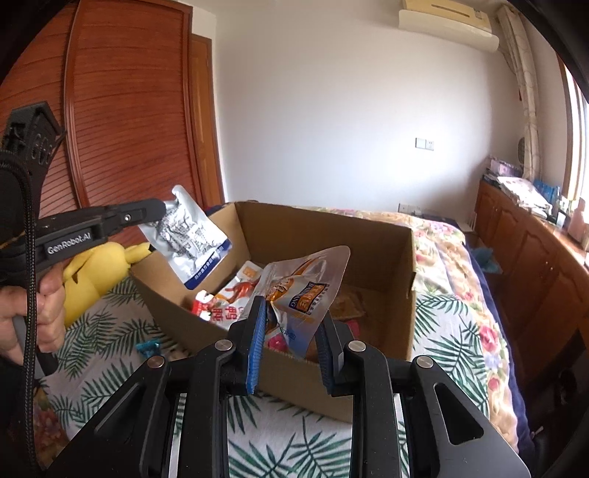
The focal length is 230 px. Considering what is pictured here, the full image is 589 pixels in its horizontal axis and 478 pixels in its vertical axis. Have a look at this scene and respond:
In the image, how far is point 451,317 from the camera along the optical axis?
0.904 feet

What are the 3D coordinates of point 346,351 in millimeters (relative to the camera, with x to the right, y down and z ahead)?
(21, 39, 73)

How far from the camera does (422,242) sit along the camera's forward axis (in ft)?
3.078

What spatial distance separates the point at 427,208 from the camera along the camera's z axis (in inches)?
67.32

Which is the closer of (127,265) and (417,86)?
(127,265)

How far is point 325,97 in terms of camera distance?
155.4cm

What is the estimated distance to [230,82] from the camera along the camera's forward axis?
169.7 centimetres

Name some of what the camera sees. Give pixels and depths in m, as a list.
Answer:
- wardrobe [122, 110]: 0.631 m
- leaf-print cover [295, 434]: 0.170 m
- open cardboard box [323, 235]: 0.346 m
- yellow plush toy [96, 272]: 0.529 m
- silver pouch [188, 239]: 0.189 m

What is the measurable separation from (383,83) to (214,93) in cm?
155.8

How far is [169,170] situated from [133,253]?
1.761ft

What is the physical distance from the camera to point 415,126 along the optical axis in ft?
4.661

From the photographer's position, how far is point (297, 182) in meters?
2.027

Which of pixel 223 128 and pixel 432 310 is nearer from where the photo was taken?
pixel 432 310

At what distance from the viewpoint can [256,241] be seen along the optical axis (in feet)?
1.362

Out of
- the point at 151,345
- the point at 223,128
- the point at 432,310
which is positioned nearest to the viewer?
the point at 151,345

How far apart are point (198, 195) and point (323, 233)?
1.091 meters

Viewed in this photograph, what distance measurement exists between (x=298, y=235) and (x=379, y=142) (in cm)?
163.8

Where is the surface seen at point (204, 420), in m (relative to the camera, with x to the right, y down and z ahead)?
(-0.022, 0.046, 0.043)
